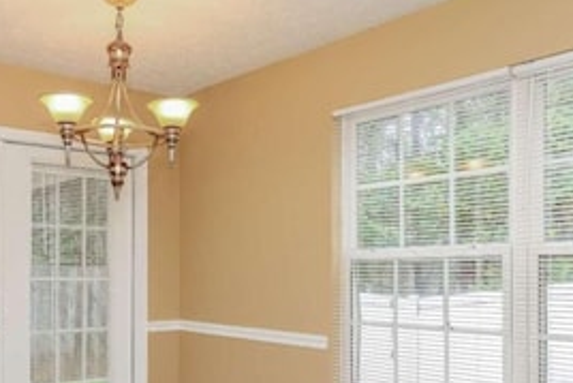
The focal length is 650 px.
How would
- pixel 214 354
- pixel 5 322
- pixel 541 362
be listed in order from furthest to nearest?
pixel 214 354 → pixel 5 322 → pixel 541 362

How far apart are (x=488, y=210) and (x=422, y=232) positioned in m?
0.34

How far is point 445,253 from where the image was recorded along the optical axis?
10.6 ft

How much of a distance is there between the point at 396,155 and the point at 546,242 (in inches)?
33.7

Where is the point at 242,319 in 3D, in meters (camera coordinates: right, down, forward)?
(-0.28, 0.82, 4.06)

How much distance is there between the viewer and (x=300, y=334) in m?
3.72

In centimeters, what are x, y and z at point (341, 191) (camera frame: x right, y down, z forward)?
(27, 2, 366)

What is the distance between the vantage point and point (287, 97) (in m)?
3.95

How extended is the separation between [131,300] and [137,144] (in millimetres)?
1062

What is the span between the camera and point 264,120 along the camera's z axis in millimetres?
4082

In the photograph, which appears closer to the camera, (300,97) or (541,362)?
(541,362)

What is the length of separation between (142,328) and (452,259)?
2.11 meters

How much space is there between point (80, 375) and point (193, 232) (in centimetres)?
125

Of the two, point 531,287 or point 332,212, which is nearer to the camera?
point 531,287

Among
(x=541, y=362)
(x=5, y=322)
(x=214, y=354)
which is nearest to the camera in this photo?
(x=541, y=362)

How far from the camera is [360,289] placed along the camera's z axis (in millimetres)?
3557

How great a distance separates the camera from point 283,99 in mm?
3978

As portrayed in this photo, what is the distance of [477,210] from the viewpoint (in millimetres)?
3144

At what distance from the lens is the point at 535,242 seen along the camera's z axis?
295cm

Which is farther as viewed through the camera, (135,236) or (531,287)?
(135,236)

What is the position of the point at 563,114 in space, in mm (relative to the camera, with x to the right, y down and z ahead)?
(1086, -285, 2968)

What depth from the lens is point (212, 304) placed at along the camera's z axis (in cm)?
428

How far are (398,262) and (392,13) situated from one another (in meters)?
1.20
